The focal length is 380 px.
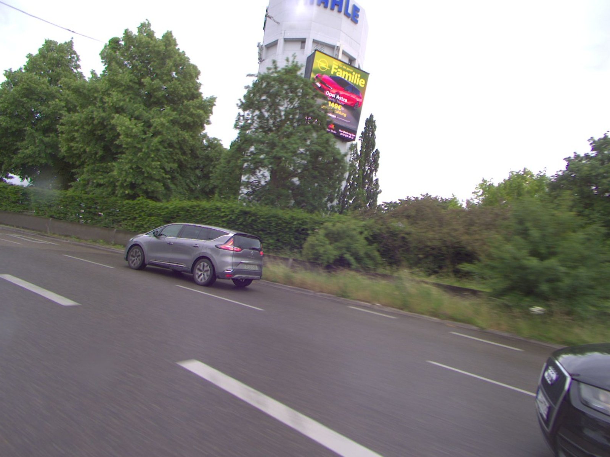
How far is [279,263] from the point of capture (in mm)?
14493

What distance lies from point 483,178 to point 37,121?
39969mm

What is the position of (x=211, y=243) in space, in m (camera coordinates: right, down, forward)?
(-2.56, 0.40, 10.39)

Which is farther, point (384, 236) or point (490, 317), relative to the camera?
point (384, 236)

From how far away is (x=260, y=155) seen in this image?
18821mm

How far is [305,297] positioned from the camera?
1190 centimetres

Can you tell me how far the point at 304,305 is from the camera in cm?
989

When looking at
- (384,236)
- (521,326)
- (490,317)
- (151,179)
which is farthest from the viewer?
(151,179)

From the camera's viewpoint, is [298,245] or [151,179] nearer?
[298,245]

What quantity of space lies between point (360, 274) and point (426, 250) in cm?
358

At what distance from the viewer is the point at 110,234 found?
771 inches

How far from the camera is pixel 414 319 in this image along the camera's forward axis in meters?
10.3

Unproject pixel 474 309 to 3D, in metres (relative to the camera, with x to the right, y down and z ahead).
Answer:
(4.92, 2.27, 10.71)

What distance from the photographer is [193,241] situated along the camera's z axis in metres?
10.8

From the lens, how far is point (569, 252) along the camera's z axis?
967 centimetres

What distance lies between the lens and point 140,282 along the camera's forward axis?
375 inches

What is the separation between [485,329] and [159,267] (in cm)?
925

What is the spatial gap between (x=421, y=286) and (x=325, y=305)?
3211 millimetres

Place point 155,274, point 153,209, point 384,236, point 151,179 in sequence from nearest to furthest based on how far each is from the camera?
point 155,274 < point 384,236 < point 153,209 < point 151,179

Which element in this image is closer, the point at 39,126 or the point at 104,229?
the point at 104,229

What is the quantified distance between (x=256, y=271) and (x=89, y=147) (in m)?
17.2

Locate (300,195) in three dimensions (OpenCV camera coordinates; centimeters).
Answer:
(-26, -179, 2154)

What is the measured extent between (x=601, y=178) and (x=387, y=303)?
19991 mm
